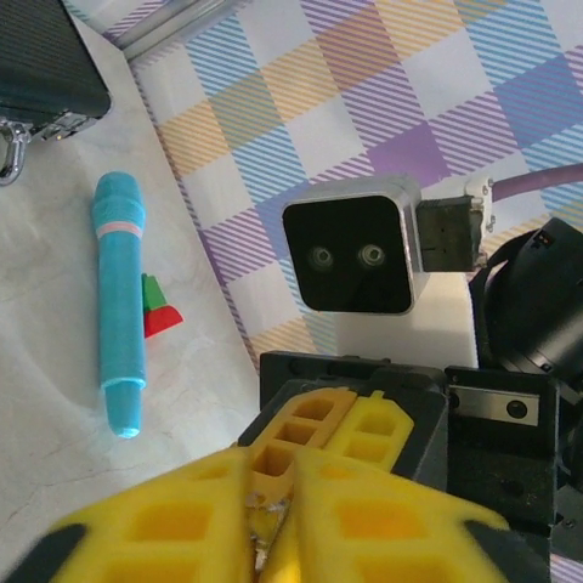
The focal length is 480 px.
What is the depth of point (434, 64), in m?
0.63
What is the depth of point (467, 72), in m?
0.62
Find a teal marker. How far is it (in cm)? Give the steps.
Location: (120, 316)
Opposite edges: (98, 304), (143, 304)
Size in pixels = 143 - 98 = 45 px
Physical size: about 3.4 cm
Distance from the camera = focal length * physical size / size in pixels = 480 * 3.4 / 45 = 36.3 cm
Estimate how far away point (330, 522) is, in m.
0.07
